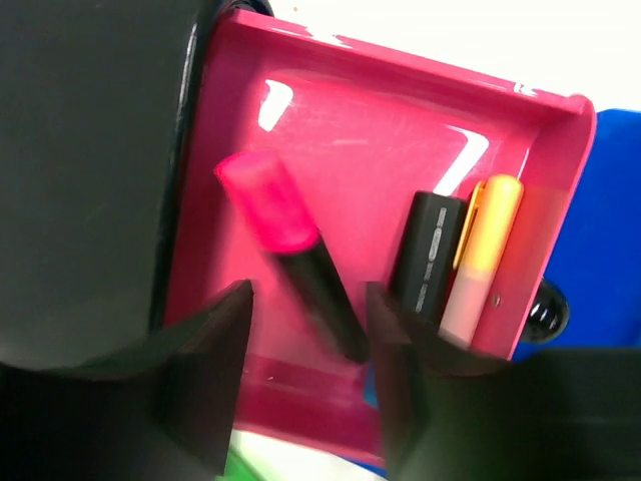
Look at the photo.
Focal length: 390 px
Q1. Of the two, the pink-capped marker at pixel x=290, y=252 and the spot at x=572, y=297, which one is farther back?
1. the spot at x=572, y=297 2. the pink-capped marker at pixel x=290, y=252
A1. 1.

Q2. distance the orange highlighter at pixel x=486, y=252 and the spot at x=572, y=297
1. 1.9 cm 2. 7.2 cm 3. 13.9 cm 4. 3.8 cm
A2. 3.

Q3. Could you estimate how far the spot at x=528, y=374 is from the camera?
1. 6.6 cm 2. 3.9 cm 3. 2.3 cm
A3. 2.

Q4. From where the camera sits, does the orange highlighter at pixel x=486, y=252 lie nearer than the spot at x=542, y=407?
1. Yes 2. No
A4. 2.

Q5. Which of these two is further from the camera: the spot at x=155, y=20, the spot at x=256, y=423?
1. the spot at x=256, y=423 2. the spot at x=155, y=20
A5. 1.

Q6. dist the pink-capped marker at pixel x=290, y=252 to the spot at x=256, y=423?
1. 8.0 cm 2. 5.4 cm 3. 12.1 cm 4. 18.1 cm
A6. 1.

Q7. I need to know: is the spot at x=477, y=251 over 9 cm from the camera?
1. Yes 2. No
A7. 1.

